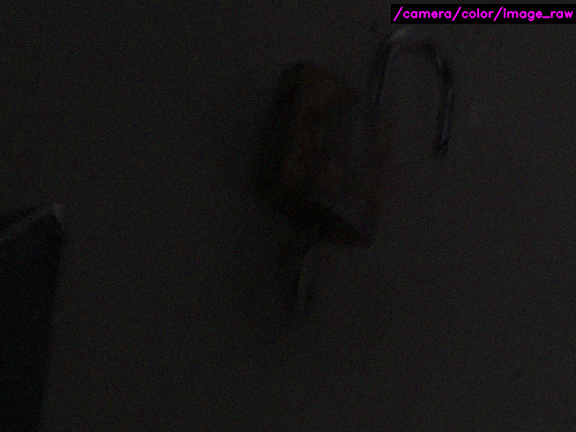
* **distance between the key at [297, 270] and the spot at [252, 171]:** 1.8 cm
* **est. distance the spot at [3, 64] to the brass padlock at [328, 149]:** 5.1 cm
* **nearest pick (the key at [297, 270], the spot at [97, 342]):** the spot at [97, 342]
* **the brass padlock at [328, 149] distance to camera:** 13.0 cm
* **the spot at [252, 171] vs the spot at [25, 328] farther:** the spot at [252, 171]
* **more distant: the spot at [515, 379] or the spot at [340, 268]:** the spot at [515, 379]
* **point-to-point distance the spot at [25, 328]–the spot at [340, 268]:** 6.9 cm
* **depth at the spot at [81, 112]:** 11.5 cm
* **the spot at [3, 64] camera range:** 10.8 cm
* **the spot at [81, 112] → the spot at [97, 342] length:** 3.3 cm
